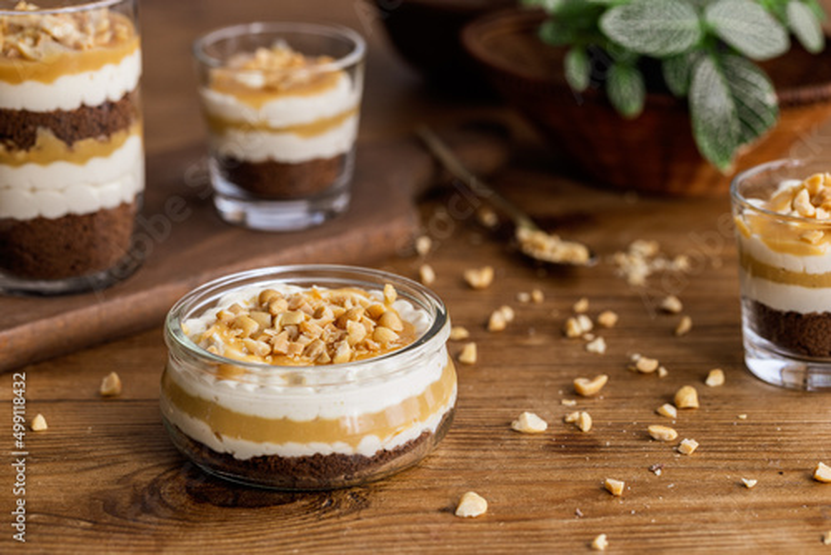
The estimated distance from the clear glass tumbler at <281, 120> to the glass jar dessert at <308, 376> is 20.6 centimetres.
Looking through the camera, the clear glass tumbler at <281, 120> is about 69.2 centimetres away.
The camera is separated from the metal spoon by 74.2 centimetres.
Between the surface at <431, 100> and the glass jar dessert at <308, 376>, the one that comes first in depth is the glass jar dessert at <308, 376>.
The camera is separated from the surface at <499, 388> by 59.7 centimetres.
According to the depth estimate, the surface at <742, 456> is 55.2 centimetres from the camera.
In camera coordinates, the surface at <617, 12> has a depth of 69.8 centimetres.
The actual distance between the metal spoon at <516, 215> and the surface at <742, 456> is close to 21.7 centimetres.
